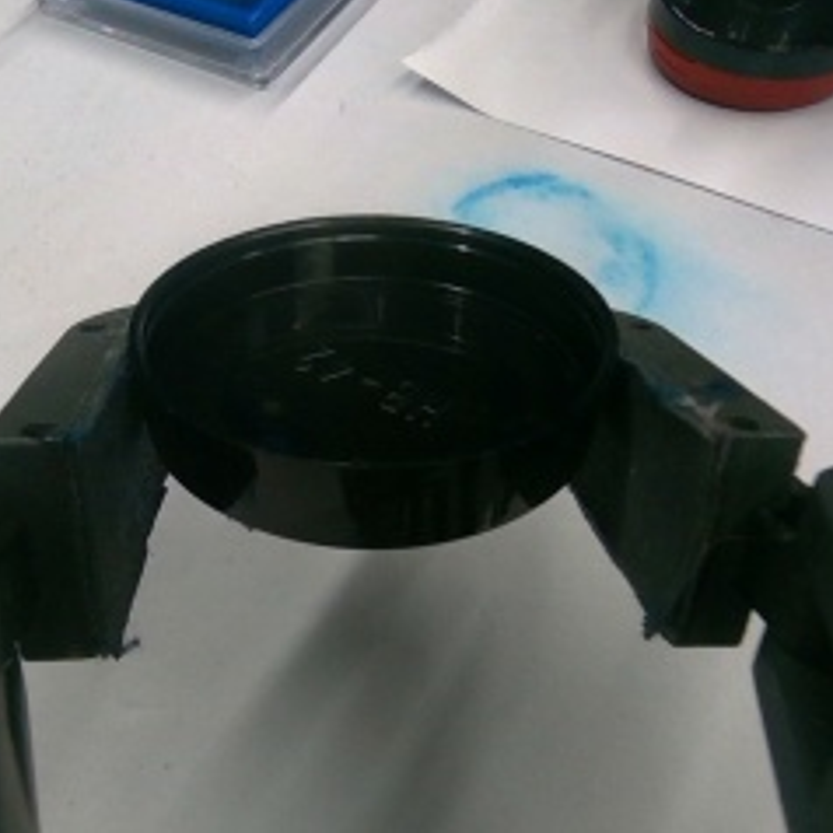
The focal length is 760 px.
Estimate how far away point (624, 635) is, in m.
0.123
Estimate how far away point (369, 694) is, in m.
0.123
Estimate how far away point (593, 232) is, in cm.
16.5
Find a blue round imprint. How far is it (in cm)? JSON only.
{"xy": [537, 208], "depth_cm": 17.0}
